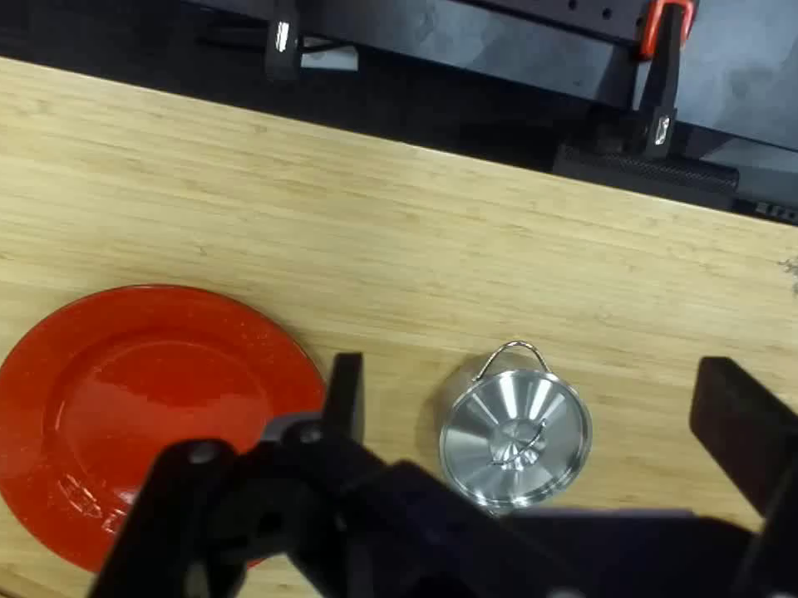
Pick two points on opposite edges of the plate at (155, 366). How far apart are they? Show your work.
Actual size ≈ 24.3 cm
Edges: (2, 494), (255, 311)
Size in pixels = √((255 − 2)² + (494 − 311)²) = 312 px
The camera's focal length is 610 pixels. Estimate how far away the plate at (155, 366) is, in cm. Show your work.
Depth = focal length × actual size ÷ size in pixels = 610 × 24.3 ÷ 312 = 47.5 cm
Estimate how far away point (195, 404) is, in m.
0.482
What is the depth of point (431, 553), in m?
0.081
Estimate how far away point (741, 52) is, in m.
0.486
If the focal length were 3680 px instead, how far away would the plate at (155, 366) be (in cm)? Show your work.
Depth = focal length × actual size ÷ size in pixels = 3680 × 24.3 ÷ 312 = 286.6 cm
